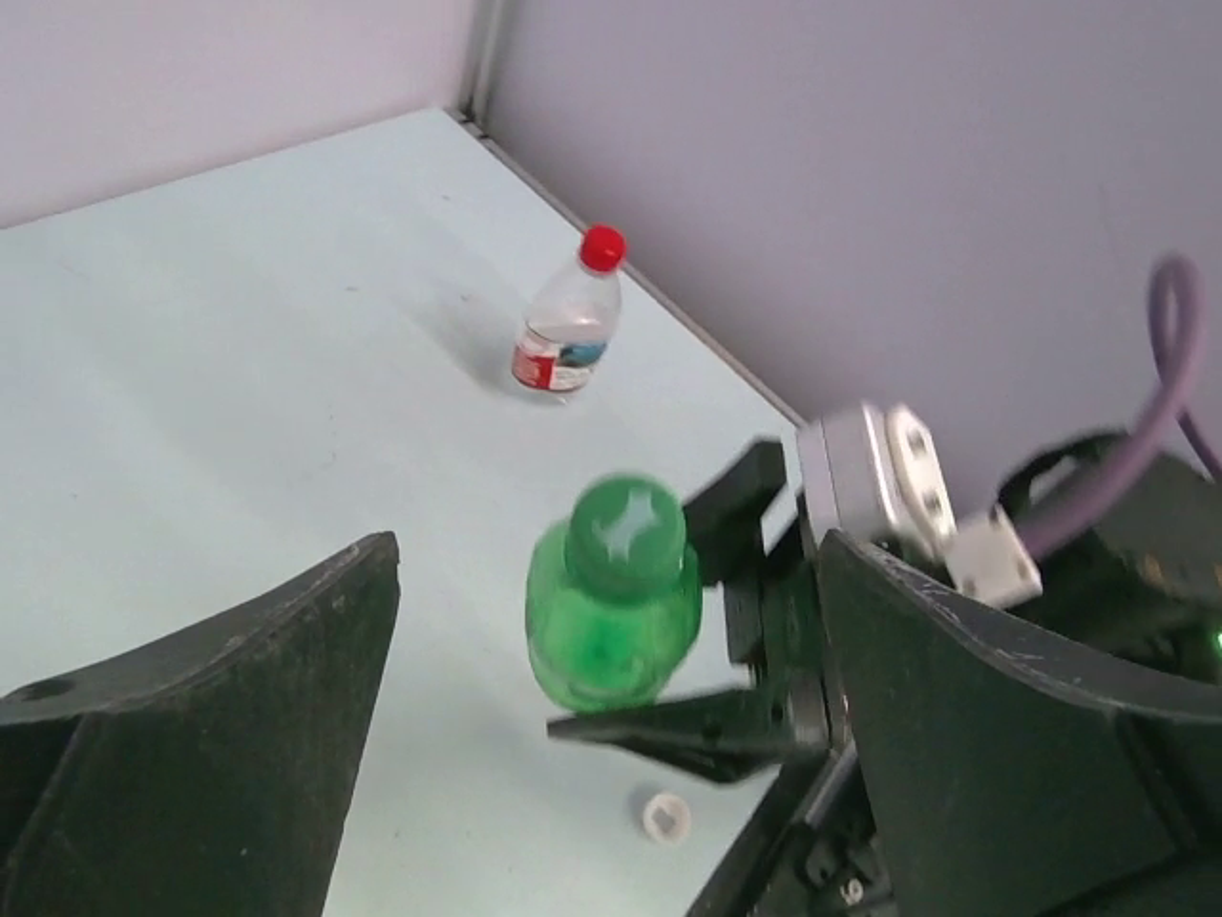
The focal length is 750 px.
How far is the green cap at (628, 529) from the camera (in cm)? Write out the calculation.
Real span ≈ 3.2 cm
Endpoints: (617, 597), (637, 476)
Span in the image = √((637 − 617)² + (597 − 476)²) = 123 px
Distance from the camera = focal length × real span ÷ span in the image = 750 × 3.2 ÷ 123 = 19.5 cm
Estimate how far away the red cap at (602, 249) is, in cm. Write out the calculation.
Real span ≈ 3.4 cm
Endpoints: (592, 271), (613, 228)
Span in the image = √((613 − 592)² + (271 − 228)²) = 48 px
Distance from the camera = focal length × real span ÷ span in the image = 750 × 3.4 ÷ 48 = 53.1 cm
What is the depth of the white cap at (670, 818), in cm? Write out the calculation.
Real span ≈ 3.3 cm
Endpoints: (642, 818), (690, 818)
Span in the image = 690 − 642 = 48 px
Distance from the camera = focal length × real span ÷ span in the image = 750 × 3.3 ÷ 48 = 51.6 cm
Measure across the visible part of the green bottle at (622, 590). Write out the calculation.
Real span ≈ 5.6 cm
Endpoints: (526, 606), (697, 579)
Span in the image = √((697 − 526)² + (606 − 579)²) = 173 px
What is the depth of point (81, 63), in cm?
53.2
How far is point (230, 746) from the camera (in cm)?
8.4
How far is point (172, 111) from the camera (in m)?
0.609
